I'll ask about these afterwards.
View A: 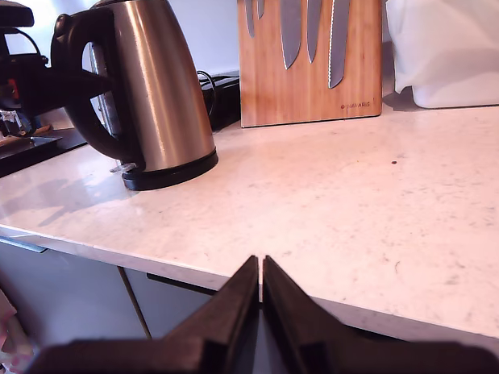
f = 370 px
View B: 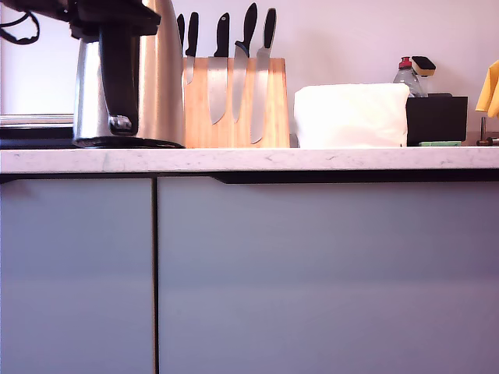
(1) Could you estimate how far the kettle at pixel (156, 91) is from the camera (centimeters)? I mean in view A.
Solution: 48.5
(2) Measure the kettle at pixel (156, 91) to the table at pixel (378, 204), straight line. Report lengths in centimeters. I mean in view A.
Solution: 31.6
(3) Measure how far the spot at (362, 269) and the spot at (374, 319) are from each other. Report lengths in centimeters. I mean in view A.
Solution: 4.2
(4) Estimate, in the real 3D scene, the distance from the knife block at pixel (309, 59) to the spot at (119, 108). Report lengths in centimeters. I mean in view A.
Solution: 36.3
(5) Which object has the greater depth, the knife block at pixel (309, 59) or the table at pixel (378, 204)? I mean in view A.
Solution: knife block
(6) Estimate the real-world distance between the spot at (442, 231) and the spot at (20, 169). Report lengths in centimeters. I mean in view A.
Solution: 100.5
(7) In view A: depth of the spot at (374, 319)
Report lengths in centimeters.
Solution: 22.5
